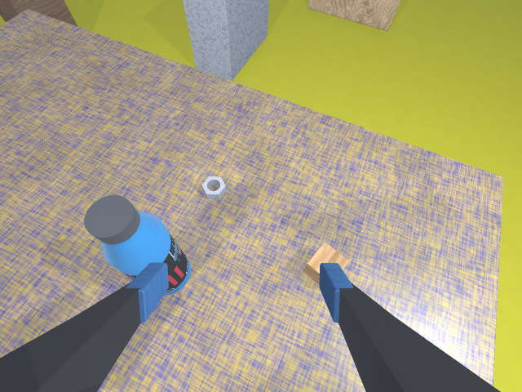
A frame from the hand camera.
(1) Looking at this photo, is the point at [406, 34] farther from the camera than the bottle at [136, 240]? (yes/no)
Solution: Yes.
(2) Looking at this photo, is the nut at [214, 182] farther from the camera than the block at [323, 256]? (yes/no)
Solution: Yes.
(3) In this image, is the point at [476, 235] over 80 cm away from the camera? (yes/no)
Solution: No.
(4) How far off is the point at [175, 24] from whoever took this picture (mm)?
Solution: 1775 mm.
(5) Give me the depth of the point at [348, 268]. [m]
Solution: 0.317 m.
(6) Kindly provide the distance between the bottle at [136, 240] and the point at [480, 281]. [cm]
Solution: 35.9 cm.
